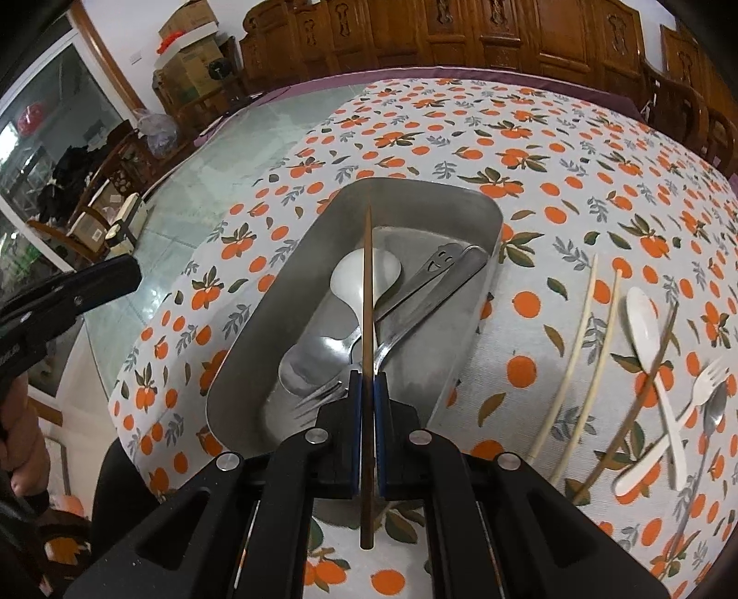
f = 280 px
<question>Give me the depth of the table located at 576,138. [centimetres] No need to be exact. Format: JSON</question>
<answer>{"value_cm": 25}</answer>
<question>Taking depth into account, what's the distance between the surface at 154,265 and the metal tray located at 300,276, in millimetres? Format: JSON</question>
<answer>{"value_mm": 359}</answer>
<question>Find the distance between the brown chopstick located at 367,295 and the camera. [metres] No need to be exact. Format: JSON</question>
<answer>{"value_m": 0.15}</answer>
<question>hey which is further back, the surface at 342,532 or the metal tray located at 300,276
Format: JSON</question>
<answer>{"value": "metal tray located at 300,276"}</answer>
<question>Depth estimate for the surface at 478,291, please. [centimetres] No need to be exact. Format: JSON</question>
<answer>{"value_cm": 19}</answer>
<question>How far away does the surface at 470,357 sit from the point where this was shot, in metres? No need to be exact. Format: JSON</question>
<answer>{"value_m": 0.17}</answer>
